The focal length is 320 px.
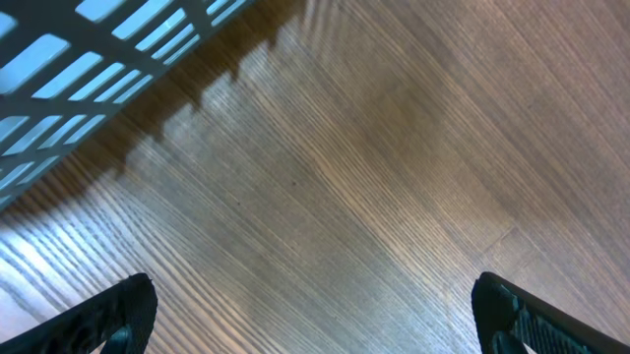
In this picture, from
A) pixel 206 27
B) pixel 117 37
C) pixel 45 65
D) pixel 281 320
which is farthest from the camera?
pixel 281 320

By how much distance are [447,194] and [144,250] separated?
250mm

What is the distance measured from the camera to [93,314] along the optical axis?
0.230 ft

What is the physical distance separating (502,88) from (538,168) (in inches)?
3.09

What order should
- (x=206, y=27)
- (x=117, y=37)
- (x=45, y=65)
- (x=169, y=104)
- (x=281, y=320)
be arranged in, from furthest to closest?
(x=281, y=320) > (x=169, y=104) > (x=206, y=27) > (x=117, y=37) > (x=45, y=65)

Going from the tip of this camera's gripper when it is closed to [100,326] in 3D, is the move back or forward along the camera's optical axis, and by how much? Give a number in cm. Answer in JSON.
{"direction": "back", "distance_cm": 2.3}

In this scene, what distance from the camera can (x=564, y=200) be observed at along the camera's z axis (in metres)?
0.286

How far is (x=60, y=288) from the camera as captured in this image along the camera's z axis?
0.241 m

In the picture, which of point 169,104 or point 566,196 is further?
point 566,196

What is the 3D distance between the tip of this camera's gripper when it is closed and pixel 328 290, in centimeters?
18.1

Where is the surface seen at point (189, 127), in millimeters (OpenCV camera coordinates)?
(-97, -39, 242)

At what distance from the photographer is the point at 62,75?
0.128 metres

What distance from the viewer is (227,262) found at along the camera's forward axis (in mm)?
254

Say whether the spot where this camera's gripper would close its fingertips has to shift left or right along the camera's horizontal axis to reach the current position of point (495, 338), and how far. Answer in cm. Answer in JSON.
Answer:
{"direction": "right", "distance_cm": 4.8}

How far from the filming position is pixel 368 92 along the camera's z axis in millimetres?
256

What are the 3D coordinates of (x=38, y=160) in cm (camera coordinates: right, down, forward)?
(-17.0, -1.1, 19.3)

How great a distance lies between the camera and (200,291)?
0.253 metres

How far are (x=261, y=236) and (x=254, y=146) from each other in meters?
0.072

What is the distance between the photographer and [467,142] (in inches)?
10.62

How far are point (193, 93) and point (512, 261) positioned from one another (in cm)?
30.5

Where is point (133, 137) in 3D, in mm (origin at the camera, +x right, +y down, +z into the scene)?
(-137, -31, 237)

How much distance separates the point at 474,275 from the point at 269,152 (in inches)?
8.24

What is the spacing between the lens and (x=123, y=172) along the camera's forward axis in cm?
23.8

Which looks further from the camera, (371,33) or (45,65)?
(371,33)

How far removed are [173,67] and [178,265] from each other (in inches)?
5.99

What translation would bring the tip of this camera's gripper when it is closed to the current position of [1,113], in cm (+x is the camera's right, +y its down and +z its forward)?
(-11.5, -5.8, 2.2)

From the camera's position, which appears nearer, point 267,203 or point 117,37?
point 117,37
